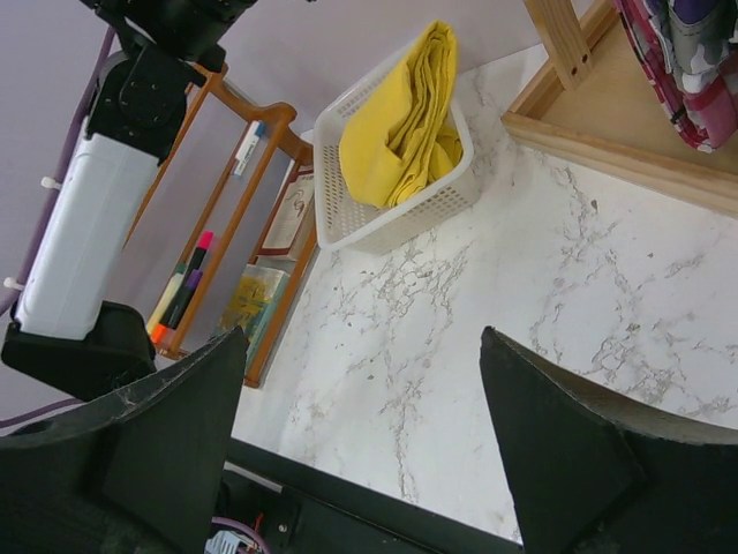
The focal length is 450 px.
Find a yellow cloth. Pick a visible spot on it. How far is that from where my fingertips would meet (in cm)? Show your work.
Where the fingertips would meet: at (360, 340), depth ~ 14.9 cm
Yellow cloth: at (398, 147), depth ~ 60.2 cm
Ahead = object depth - fingertip depth = 60.2 - 14.9 = 45.3 cm
Right of the fingertips ~ 4.4 cm
Down from the fingertips ~ -19.5 cm
Straight-line distance = sqrt(ahead**2 + right**2 + down**2) = sqrt(45.3**2 + 4.4**2 + (-19.5)**2) = 49.5 cm
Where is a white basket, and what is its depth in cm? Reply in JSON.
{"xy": [450, 191], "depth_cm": 60.6}
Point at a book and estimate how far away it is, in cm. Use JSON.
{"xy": [293, 222], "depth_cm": 88.5}
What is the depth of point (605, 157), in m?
0.515
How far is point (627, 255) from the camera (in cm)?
49.1
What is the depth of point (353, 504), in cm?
57.9
